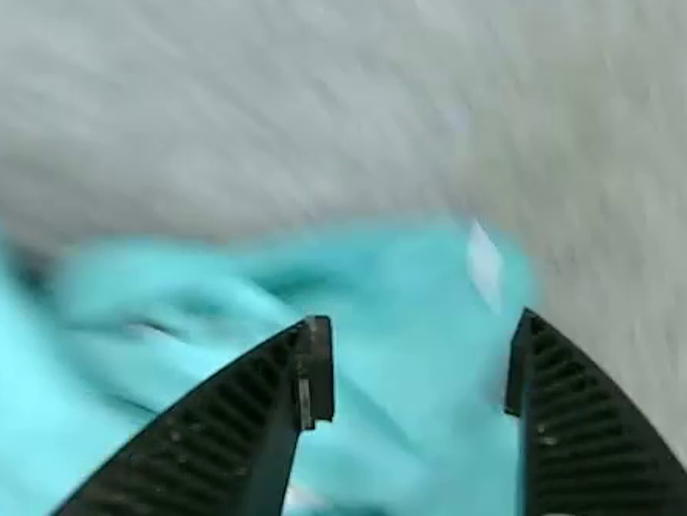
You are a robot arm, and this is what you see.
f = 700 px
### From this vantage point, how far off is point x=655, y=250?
Roughly 24.7 centimeters

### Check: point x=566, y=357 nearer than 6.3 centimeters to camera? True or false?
False

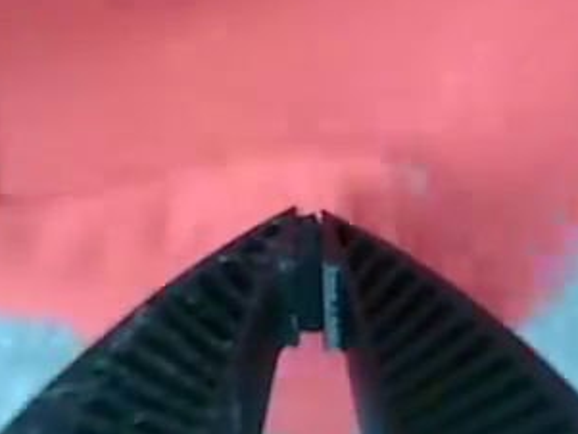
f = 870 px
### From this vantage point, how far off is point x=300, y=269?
Roughly 12.4 centimeters

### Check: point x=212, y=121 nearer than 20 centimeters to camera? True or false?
True

